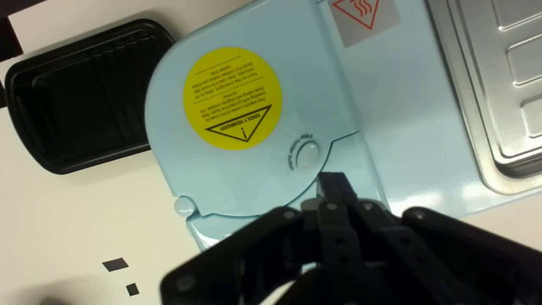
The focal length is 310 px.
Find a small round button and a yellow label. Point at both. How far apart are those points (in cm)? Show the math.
Small round button: pixel (309, 151), depth ≈ 19.8 cm
Yellow label: pixel (232, 96), depth ≈ 19.8 cm
Difference across the image ≈ 6.1 cm
Depth difference = 19.8 − 19.8 = 0.0 cm
Distance = √(difference across the image² + depth difference²) = √(6.1² + 0.0²) = 6.1 cm
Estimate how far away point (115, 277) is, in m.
0.50
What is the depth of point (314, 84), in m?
0.19
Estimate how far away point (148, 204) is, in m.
0.46
